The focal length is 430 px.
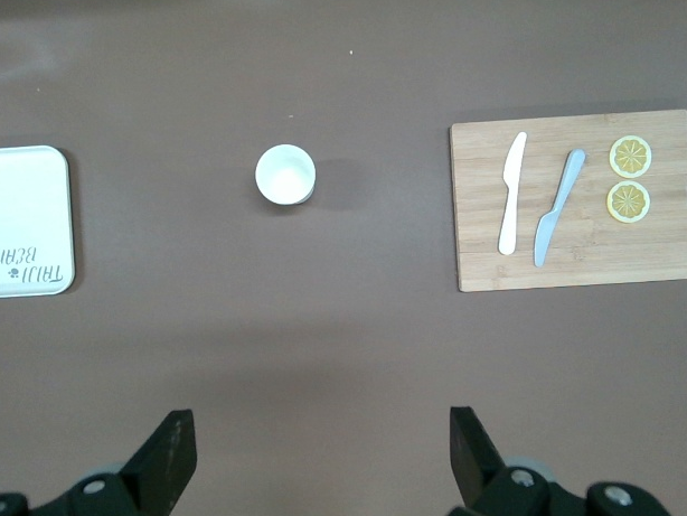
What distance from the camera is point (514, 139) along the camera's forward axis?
0.604 meters

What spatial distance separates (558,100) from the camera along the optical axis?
61.2 cm

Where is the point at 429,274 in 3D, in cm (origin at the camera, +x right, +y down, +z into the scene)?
(12.4, 2.4, 62.4)

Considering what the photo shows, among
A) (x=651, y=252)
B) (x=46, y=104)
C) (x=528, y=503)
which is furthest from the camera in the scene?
(x=46, y=104)

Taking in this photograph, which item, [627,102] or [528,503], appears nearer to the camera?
[528,503]

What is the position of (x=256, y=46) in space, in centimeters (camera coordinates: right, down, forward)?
(-12.7, -31.0, 63.2)

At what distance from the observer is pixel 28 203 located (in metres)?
0.647

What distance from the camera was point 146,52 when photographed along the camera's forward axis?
25.20 inches

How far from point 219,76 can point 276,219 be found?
0.227 metres

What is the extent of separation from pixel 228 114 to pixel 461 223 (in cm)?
37.2

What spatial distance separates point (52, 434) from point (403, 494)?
0.532 metres

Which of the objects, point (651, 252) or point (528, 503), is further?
point (651, 252)

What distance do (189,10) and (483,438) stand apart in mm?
713

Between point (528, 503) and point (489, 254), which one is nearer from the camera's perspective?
point (528, 503)

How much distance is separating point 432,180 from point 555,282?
227 millimetres

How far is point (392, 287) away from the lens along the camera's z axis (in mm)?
627

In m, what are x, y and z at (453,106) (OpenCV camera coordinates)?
(0.159, -0.218, 0.620)

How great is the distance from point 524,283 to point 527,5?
40.1 centimetres

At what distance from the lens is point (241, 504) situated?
64.0cm

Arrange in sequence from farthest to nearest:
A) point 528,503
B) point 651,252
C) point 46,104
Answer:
1. point 46,104
2. point 651,252
3. point 528,503

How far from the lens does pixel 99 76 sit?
644mm

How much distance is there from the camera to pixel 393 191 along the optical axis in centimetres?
62.5

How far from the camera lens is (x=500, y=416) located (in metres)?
0.621
